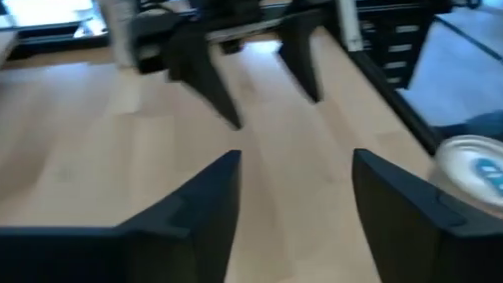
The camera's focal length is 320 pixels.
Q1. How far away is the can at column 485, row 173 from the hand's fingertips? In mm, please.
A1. 133

